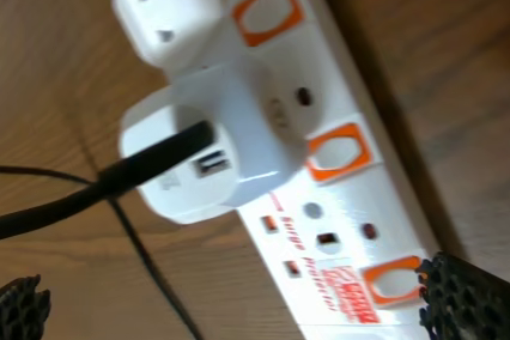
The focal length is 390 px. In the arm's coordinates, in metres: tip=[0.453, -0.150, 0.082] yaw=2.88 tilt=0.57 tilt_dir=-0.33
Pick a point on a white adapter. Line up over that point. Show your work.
White adapter: pixel (253, 158)
Spot straight below the gripper: (312, 190)
Gap right in the picture ≈ -0.009 m
Gap up in the picture ≈ 0.022 m
Picture right, in the arm's axes = (cos(yaw), sin(yaw)) = (cos(2.88), sin(2.88)) = (-0.966, 0.259)
Picture up, in the arm's axes = (-sin(yaw), cos(yaw)) = (-0.259, -0.966)
Move = gap right * picture right + gap up * picture up = -0.009 * (-0.966, 0.259) + 0.022 * (-0.259, -0.966) = (0.003, -0.024) m
Target = tip + move = (0.453, -0.150) + (0.003, -0.024) = (0.456, -0.174) m
Length of the move = sqrt(0.003^2 + (-0.024)^2) = 0.024 m
Lined up to begin with (within 0.02 m)? 0.024 >= 0.02, so no
